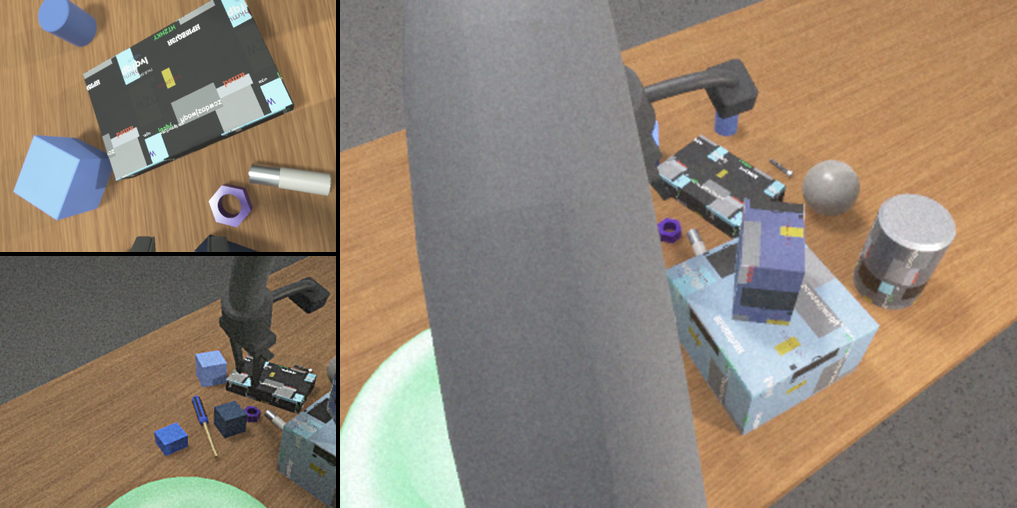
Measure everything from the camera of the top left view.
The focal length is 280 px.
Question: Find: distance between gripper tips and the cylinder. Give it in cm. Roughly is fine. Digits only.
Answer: 20

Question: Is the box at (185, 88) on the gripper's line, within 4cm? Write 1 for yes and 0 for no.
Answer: 0

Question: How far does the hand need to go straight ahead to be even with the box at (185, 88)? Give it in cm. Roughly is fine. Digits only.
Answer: 8

